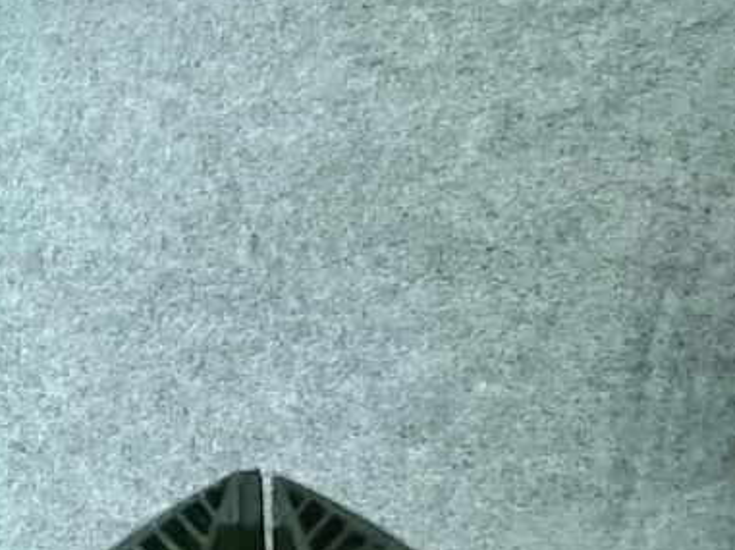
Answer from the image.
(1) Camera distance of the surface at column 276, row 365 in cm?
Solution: 29.0 centimeters
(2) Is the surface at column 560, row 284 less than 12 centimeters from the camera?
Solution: no
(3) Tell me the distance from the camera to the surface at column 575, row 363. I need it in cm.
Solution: 25.6 centimeters
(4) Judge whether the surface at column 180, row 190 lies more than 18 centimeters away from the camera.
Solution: yes
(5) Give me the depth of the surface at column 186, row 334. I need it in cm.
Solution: 30.6 centimeters
